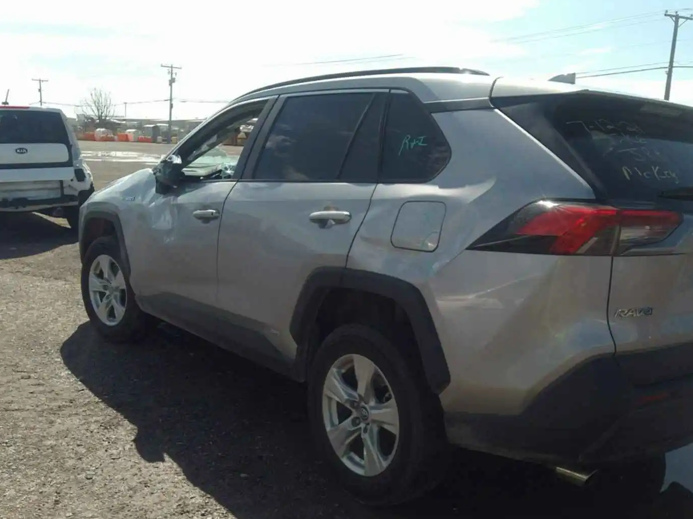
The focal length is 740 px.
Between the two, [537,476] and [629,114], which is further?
[537,476]

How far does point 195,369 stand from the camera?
5.12 metres

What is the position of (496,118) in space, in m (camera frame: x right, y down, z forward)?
(0.60, -0.57, 2.97)

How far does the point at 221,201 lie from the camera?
13.9 ft

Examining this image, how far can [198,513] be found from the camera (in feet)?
10.7

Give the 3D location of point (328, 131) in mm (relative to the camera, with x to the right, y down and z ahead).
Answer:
(-90, -646, 3793)

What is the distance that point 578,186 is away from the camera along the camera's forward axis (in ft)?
8.64

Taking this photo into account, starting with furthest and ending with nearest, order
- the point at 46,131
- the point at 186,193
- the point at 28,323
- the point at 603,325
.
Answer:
the point at 46,131 > the point at 28,323 > the point at 186,193 > the point at 603,325

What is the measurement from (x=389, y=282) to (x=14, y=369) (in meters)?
3.18

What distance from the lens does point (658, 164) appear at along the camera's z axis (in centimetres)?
289

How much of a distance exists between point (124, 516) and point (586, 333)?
2102mm

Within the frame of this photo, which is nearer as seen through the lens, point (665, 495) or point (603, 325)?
point (603, 325)

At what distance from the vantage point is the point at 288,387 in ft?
15.8

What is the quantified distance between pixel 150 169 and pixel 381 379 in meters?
2.77

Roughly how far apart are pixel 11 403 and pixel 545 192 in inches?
134

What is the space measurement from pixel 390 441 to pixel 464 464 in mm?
671

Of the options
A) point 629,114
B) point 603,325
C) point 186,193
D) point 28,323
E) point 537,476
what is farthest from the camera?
point 28,323

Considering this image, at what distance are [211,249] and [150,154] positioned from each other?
33761 mm

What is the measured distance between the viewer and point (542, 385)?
2.61m

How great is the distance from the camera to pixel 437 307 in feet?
9.41

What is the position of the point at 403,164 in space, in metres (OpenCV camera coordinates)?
(0.25, -0.41, 3.27)

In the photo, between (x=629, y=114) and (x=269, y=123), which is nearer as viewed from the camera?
(x=629, y=114)

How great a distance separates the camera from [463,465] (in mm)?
3747
